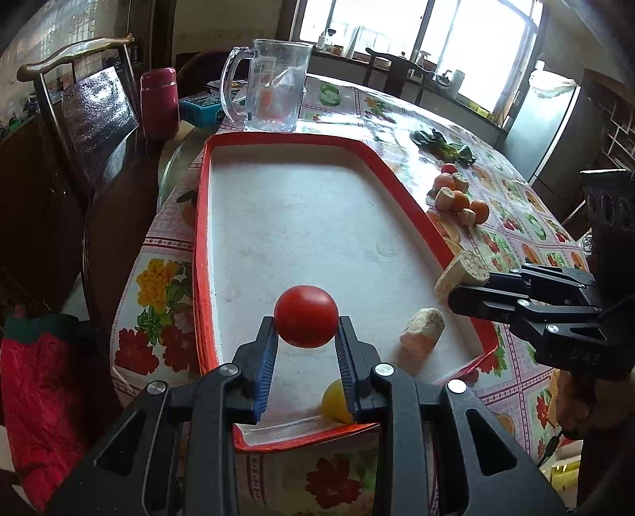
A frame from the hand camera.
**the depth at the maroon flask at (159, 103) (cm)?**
29 centimeters

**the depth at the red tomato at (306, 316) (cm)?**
11 centimeters

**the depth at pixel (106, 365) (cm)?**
13 centimeters

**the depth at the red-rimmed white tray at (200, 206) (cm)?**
17 centimeters

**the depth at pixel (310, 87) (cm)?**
43 centimeters

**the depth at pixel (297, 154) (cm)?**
29 centimeters

